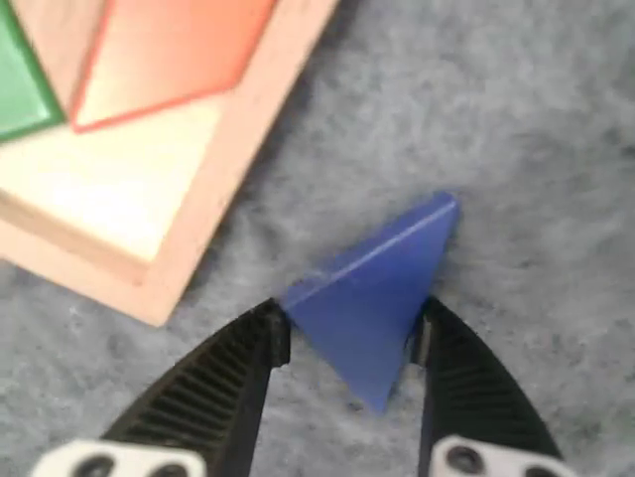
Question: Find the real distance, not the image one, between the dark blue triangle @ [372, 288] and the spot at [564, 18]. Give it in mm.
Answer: I get 67 mm.

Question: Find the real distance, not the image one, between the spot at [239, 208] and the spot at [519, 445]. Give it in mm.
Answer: I get 72 mm.

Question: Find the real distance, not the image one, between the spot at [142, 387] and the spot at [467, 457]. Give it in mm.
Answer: I get 92 mm.

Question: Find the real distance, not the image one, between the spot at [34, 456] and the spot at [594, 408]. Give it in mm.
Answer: I get 170 mm.

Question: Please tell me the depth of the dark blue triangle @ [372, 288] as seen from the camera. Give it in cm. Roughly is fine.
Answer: Maybe 11 cm.

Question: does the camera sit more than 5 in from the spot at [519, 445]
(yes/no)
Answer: no

